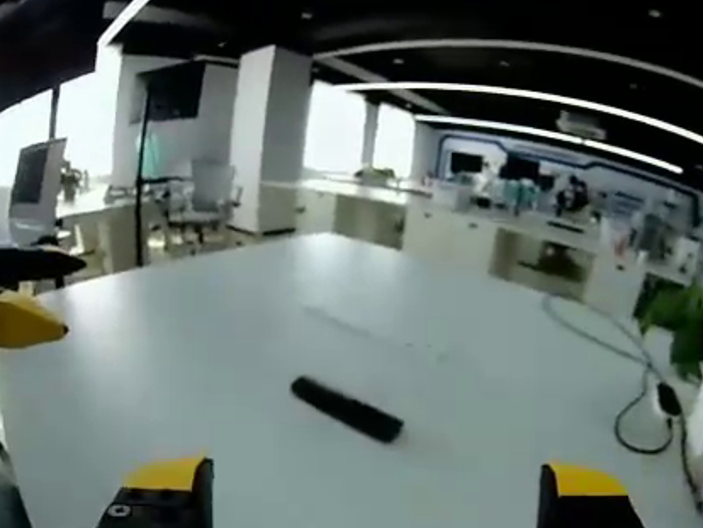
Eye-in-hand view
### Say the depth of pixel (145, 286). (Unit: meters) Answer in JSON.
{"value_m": 0.728}

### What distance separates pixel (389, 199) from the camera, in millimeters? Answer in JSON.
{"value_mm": 3250}

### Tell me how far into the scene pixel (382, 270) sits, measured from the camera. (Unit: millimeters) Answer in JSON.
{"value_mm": 999}

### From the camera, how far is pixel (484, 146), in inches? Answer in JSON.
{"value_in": 211.3}

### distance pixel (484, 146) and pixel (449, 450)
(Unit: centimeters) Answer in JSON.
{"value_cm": 582.1}

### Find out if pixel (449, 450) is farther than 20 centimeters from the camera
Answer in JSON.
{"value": true}

